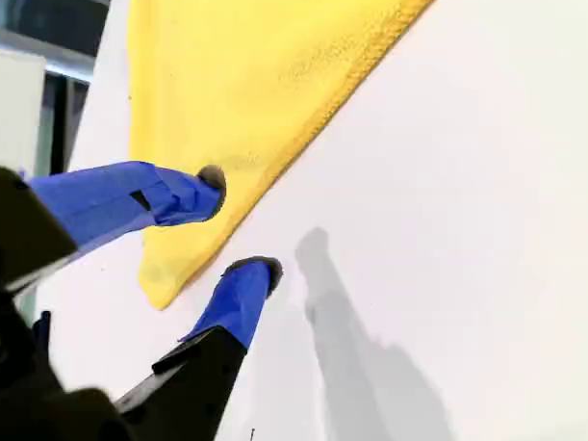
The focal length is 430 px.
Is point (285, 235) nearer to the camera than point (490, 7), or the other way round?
Point (490, 7).
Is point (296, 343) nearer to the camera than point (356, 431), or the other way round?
Point (356, 431).
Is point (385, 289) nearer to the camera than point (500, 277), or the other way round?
Point (500, 277).
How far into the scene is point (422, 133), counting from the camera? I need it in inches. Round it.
4 inches.
